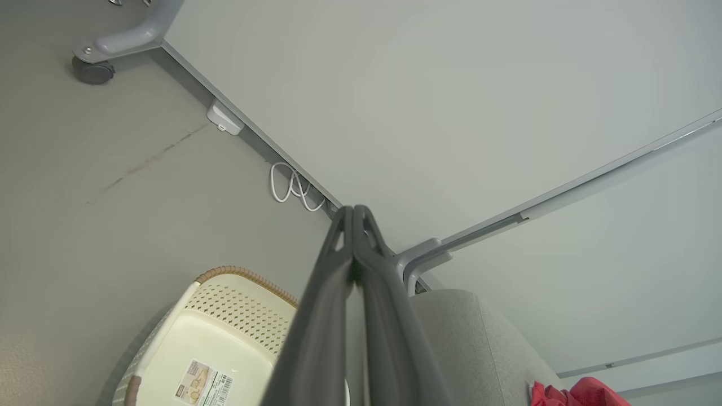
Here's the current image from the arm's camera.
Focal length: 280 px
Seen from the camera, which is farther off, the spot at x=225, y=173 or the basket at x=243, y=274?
Measured from the camera, the farther of the spot at x=225, y=173 and the basket at x=243, y=274 is the spot at x=225, y=173.
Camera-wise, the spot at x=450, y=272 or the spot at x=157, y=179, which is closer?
Between the spot at x=450, y=272 and the spot at x=157, y=179, the one more in the foreground is the spot at x=157, y=179.
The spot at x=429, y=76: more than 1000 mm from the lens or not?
No.
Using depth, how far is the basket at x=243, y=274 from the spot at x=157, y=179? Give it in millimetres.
Between the basket at x=243, y=274 and the spot at x=157, y=179, the distance is 307 mm.
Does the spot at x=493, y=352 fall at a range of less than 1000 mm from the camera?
Yes.
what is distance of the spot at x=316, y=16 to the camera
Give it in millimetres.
The distance from the camera to the spot at x=316, y=16 is 571 mm.
